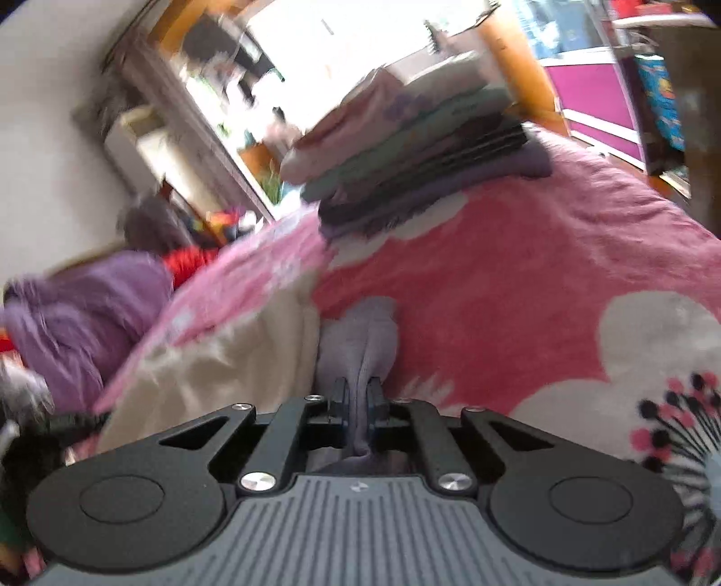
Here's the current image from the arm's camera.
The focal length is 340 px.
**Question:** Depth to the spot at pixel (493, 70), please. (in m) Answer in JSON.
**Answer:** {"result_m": 2.46}

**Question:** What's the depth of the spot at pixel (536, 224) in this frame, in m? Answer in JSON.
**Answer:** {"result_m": 0.25}

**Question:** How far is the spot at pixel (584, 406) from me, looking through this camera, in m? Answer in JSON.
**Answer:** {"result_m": 0.12}

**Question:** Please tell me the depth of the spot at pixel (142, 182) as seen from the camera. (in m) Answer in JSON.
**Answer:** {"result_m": 1.84}

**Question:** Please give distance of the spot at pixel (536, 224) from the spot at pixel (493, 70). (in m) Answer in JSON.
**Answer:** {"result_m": 3.32}

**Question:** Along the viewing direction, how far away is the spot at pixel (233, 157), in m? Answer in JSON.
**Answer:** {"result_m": 2.17}

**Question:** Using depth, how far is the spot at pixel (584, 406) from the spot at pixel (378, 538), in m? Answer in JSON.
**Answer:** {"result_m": 0.12}

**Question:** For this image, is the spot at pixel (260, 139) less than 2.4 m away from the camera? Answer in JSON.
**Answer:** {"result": false}

